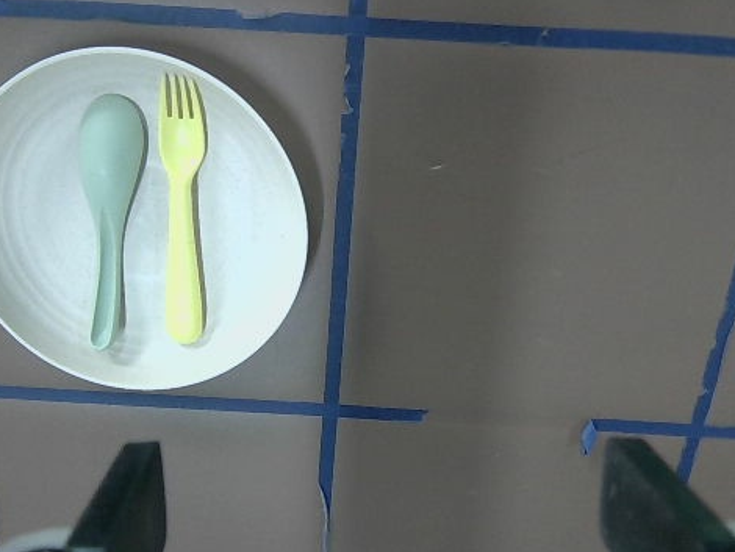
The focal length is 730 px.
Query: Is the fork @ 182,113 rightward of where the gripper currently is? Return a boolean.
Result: false
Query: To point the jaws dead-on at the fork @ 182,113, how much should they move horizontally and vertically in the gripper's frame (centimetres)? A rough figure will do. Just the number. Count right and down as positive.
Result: -10, -8
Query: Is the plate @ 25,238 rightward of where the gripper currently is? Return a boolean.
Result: false
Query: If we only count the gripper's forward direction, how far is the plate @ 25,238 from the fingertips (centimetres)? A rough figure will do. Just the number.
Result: 27
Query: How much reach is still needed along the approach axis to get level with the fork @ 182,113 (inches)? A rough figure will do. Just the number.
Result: 10
